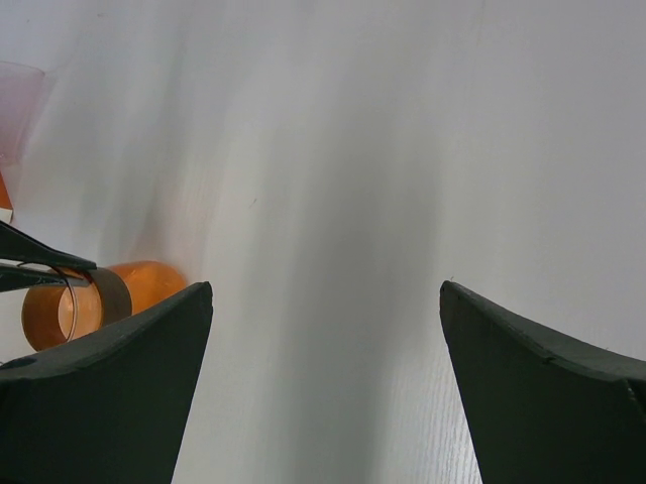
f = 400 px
### From the camera's point of view, which is nearer: the spot at pixel column 544, row 351 or the spot at pixel column 280, row 204? Tell me briefly.
That would be the spot at pixel column 544, row 351.

### What's the range from the camera to the spot at pixel column 322, row 16? Tell me briefly.
Roughly 0.391 m from the viewpoint.

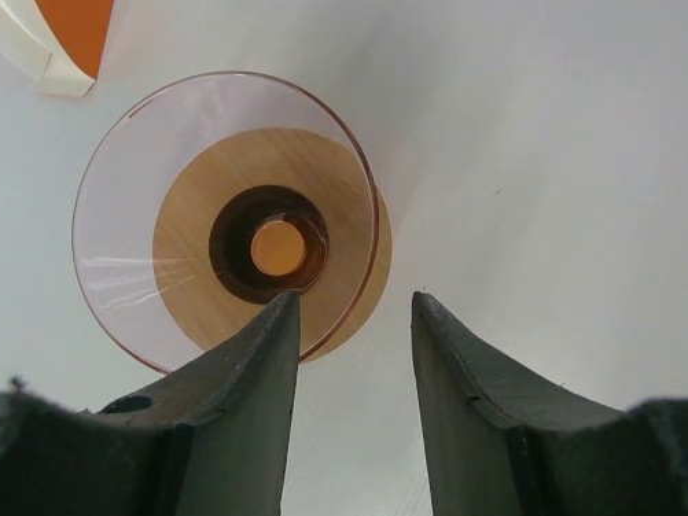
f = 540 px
### From the camera's point of view, which is nearer: the spot at pixel column 522, row 150 or the spot at pixel column 341, row 250? Tell me briefly.
That would be the spot at pixel column 341, row 250.

### What's the range from the camera to the spot at pixel column 165, row 400? Tell me briefly.
Roughly 0.079 m from the viewpoint.

